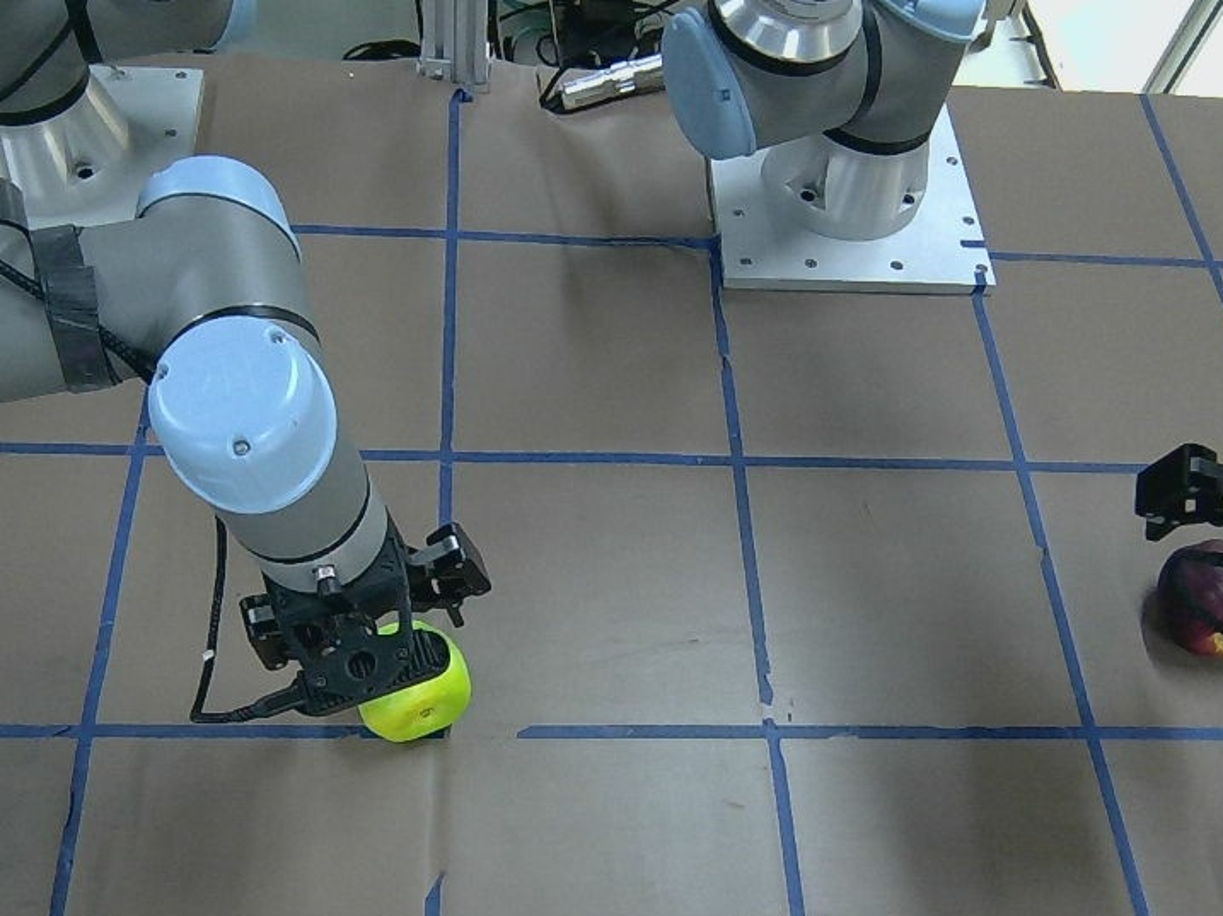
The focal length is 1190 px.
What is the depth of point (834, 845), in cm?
82.7
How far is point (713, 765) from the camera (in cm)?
85.2
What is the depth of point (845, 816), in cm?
83.5
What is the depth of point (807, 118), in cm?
93.3
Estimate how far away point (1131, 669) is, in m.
0.901
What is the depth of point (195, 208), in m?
0.573
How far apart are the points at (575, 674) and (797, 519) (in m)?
0.228
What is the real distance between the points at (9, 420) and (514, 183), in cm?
50.6
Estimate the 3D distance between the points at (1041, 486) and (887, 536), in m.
0.146
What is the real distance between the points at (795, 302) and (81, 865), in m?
0.747
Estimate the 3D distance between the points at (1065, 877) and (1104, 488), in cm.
33.9
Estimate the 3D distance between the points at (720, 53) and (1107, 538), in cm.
48.9
